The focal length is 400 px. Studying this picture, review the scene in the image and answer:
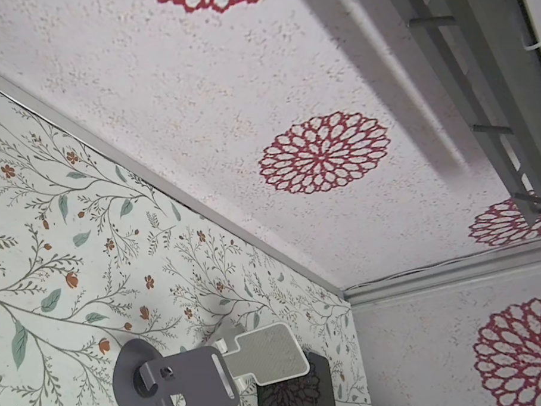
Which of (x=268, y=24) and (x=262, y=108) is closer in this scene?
(x=268, y=24)

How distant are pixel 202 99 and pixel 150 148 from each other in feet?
0.35

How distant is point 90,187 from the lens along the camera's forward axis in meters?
0.45

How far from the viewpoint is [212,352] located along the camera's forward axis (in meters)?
0.36

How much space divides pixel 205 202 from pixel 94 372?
0.36m

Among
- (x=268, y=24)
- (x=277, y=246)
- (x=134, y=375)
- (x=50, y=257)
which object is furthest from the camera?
(x=277, y=246)

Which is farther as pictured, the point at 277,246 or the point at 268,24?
the point at 277,246

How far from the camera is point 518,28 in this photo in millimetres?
473

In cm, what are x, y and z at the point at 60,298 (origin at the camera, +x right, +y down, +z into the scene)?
(-20.6, 9.1, 35.9)

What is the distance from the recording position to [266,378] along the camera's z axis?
1.673ft

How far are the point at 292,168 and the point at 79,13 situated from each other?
14.94 inches

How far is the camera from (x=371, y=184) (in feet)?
2.39

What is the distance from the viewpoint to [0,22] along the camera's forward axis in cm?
36.9

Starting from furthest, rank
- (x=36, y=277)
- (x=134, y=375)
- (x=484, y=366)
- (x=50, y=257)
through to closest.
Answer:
(x=484, y=366) → (x=134, y=375) → (x=50, y=257) → (x=36, y=277)

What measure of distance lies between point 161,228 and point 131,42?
8.85 inches

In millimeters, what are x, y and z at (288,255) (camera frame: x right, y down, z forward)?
(29, 101, 879)

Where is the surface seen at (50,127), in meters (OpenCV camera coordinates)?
(-0.255, -0.088, 0.428)

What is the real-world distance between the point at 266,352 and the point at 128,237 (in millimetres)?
212

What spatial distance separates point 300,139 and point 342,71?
4.30 inches

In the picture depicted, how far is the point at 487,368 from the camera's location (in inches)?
35.57

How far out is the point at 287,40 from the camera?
1.574ft

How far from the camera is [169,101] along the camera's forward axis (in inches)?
20.09
